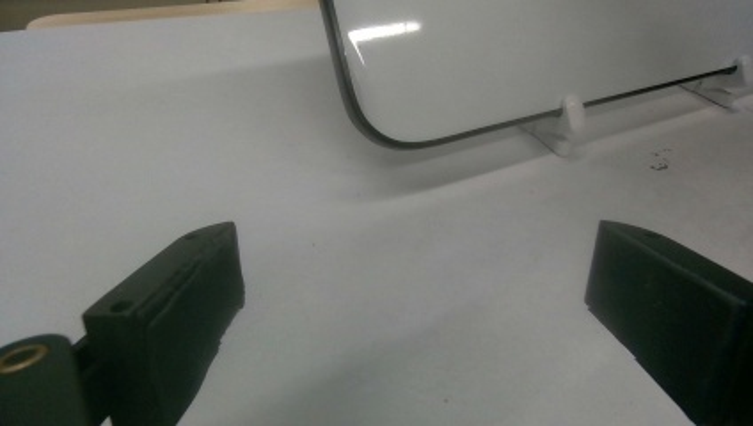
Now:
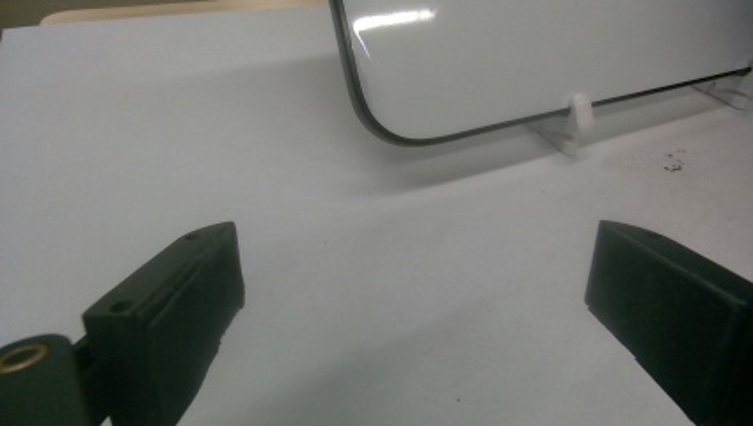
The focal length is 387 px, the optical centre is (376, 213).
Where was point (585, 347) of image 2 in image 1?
[578, 346]
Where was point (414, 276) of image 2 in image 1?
[410, 279]
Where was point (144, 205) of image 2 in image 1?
[138, 211]
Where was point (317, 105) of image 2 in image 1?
[310, 108]
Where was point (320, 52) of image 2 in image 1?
[312, 54]
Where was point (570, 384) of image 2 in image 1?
[565, 383]
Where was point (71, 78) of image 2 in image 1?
[60, 83]
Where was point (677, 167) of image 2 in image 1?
[663, 166]
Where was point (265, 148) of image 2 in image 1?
[259, 152]
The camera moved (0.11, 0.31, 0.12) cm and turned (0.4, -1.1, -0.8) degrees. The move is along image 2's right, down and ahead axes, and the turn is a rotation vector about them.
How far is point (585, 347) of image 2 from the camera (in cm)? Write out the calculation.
Same point in image 1: (578, 346)
Lens distortion: small
With the camera's turn undone = (578, 346) rotated by (-0.4, 1.1, 0.8) degrees = (586, 353)
Parallax in y = 353 - 347 = 6 px, too small to triangulate
Depth ≈ 15.5 cm
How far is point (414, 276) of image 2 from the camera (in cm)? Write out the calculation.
Same point in image 1: (410, 279)
Lens distortion: small
With the camera's turn undone = (410, 279) rotated by (-0.4, 1.1, 0.8) degrees = (417, 282)
Parallax in y = 282 - 276 = 6 px, too small to triangulate
Depth ≈ 17.4 cm
